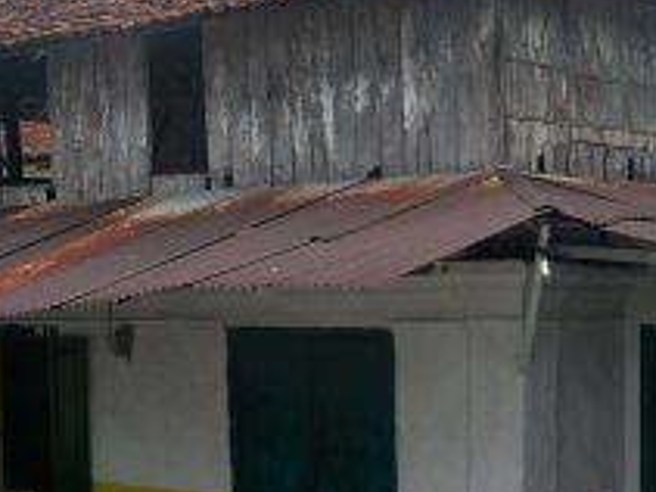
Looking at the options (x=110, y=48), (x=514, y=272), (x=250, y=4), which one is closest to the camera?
(x=514, y=272)

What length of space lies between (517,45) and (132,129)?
11.5 feet

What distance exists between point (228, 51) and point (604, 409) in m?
3.97

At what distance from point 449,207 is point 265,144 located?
9.12ft

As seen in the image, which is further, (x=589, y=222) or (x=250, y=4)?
(x=250, y=4)

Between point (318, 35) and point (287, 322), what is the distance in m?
2.07

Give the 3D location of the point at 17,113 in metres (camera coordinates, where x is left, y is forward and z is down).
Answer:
(2.84, 13.23, -1.21)

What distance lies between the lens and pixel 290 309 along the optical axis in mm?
9653

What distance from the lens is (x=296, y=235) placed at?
7873mm

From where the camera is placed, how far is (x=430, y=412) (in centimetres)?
874

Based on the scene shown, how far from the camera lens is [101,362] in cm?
1136

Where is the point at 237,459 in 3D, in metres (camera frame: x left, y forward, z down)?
(0.67, 10.22, 1.61)

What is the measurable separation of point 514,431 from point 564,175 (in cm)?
202

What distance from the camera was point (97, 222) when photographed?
1040 centimetres

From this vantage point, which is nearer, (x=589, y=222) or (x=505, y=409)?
(x=589, y=222)

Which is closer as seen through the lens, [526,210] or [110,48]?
[526,210]

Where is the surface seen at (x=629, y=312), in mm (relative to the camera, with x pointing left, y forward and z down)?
(-2050, 8911, 449)

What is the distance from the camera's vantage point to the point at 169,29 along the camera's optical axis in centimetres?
1049

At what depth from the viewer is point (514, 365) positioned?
817 centimetres

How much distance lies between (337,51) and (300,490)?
316cm

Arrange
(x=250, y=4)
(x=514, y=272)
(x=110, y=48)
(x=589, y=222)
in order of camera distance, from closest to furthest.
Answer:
(x=589, y=222) < (x=514, y=272) < (x=250, y=4) < (x=110, y=48)

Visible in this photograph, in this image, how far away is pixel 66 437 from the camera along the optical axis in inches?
468

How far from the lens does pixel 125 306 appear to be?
11002 millimetres
